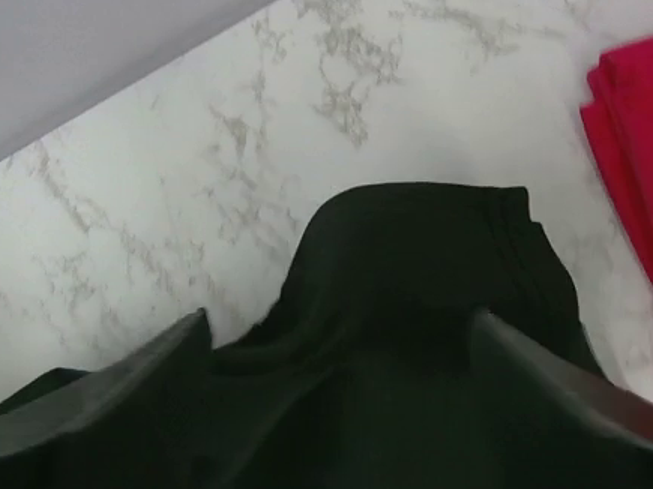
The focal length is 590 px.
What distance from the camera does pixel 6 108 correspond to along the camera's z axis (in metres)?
0.47

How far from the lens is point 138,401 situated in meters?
0.10

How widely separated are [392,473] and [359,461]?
21mm

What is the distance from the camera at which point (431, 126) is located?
0.38 meters

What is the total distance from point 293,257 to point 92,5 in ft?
0.72

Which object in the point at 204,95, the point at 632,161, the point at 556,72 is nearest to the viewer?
the point at 632,161

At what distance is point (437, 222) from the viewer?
36.4 cm

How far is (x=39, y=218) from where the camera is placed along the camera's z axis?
0.48m

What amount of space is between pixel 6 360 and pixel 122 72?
24.6 cm

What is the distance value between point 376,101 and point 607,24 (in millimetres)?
149

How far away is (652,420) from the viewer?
0.263ft

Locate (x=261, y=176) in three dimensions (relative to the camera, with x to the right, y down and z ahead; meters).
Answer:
(-0.045, -0.048, 0.415)

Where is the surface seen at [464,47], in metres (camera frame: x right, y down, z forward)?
(0.090, -0.129, 0.379)

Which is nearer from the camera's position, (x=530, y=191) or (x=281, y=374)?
(x=530, y=191)

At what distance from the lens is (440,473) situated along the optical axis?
1.098 feet

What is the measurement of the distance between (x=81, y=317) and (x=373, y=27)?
0.993ft

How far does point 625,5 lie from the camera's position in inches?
13.64

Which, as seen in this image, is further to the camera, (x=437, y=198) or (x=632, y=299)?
(x=437, y=198)

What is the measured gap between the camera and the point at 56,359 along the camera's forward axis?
0.45 metres

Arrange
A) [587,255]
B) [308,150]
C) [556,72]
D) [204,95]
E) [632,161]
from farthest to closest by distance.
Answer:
[204,95], [308,150], [556,72], [587,255], [632,161]

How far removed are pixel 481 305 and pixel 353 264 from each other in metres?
0.08

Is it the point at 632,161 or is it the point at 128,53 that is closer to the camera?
the point at 632,161

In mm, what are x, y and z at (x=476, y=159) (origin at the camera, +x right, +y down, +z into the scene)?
(93, -53, 362)
